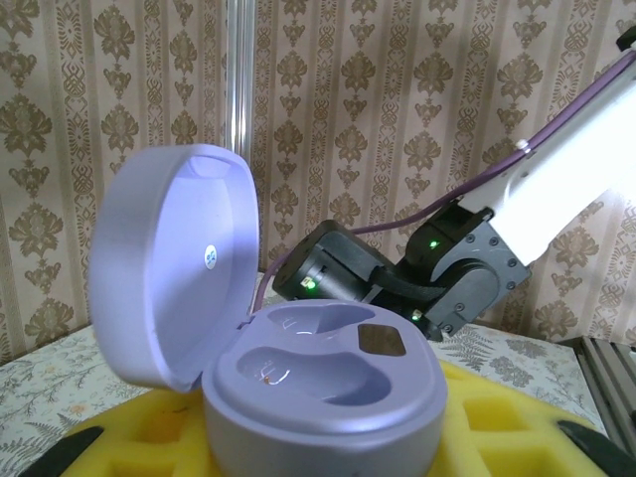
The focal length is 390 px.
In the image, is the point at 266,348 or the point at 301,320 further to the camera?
the point at 301,320

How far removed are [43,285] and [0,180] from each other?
0.499 feet

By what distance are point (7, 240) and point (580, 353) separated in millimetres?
876

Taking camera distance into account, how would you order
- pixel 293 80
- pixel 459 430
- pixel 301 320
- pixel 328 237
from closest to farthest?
pixel 459 430
pixel 301 320
pixel 328 237
pixel 293 80

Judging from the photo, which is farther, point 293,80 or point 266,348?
point 293,80

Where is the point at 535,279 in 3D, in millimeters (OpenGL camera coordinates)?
(387, -73, -696)

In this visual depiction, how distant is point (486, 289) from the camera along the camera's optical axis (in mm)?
263

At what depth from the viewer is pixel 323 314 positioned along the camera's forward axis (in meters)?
0.093

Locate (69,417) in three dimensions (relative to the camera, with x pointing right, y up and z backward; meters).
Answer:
(-0.271, -0.192, -0.412)

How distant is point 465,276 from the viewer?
10.19 inches

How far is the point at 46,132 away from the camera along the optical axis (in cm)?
50.1

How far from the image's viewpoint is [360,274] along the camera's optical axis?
0.281 m

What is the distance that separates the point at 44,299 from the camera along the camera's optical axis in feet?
1.761

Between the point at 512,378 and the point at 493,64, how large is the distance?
19.92 inches

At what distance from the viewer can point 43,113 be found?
49.5 cm

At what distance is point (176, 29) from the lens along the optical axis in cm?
66.5

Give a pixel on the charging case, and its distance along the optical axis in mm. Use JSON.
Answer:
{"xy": [319, 389], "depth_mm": 65}

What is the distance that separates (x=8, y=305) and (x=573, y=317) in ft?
2.879
